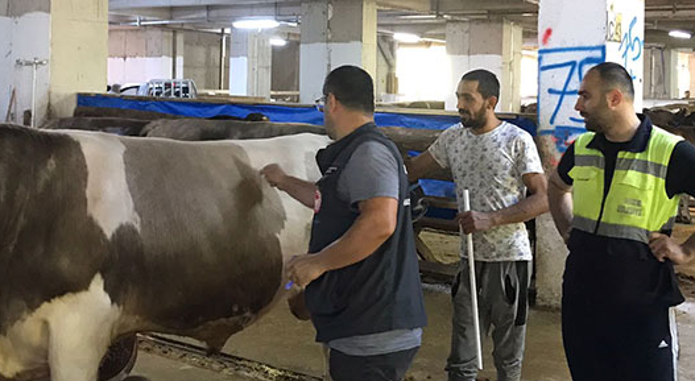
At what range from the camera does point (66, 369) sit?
352 cm

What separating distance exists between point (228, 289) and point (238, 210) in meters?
0.37

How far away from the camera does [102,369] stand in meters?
4.98

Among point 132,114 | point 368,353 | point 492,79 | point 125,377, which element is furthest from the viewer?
point 132,114

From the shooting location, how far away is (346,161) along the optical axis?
302 centimetres

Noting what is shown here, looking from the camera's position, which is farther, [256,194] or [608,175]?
[256,194]

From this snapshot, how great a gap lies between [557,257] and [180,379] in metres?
3.40

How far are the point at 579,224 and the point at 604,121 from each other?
1.32 feet

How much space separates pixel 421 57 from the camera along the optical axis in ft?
126

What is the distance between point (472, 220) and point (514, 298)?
0.43 metres

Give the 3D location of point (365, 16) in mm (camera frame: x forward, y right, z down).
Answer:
(17214, 348, -3278)

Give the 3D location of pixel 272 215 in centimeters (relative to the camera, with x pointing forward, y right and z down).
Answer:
(445, -36, 12)

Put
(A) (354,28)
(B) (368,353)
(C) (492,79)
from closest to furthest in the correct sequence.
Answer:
1. (B) (368,353)
2. (C) (492,79)
3. (A) (354,28)

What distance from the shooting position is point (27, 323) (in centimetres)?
352

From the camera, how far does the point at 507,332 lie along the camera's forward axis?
4.18m

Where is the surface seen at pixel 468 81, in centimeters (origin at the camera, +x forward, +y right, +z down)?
(421, 56, -50)

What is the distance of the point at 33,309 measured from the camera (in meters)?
3.52

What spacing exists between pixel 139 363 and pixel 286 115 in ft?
15.8

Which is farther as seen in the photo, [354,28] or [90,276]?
[354,28]

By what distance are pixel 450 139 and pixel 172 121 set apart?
409 cm

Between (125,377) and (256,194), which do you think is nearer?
(256,194)

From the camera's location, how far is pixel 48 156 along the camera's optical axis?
3.69 m

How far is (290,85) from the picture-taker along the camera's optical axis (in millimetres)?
32703
